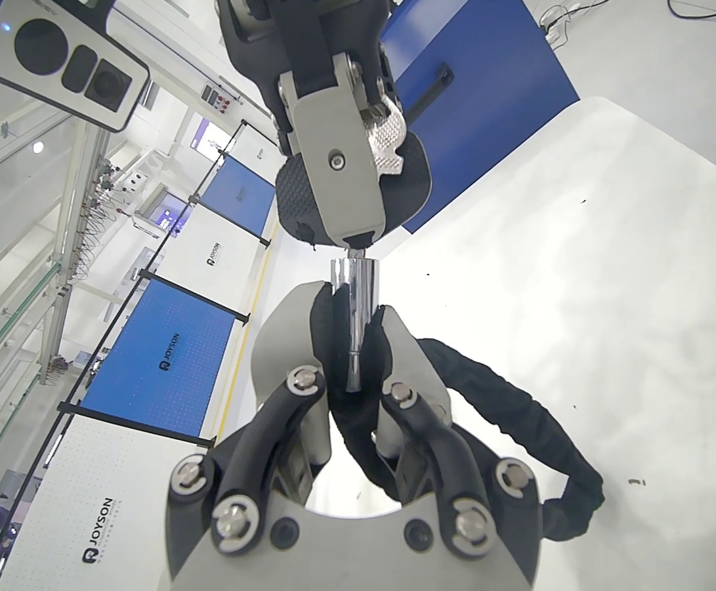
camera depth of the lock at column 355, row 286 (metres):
0.115
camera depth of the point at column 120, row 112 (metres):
0.137
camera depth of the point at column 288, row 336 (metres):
0.097
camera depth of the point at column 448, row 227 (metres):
0.603
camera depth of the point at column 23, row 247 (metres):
4.237
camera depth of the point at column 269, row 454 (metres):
0.067
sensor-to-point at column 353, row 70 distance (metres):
0.094
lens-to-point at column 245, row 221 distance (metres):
4.402
